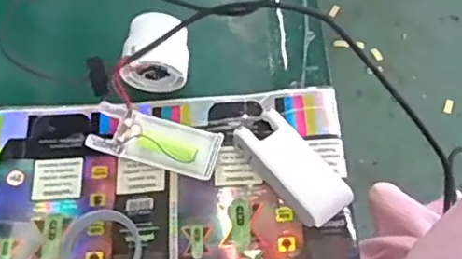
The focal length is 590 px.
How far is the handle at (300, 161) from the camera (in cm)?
47.0
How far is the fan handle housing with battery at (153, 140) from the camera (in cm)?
47.8
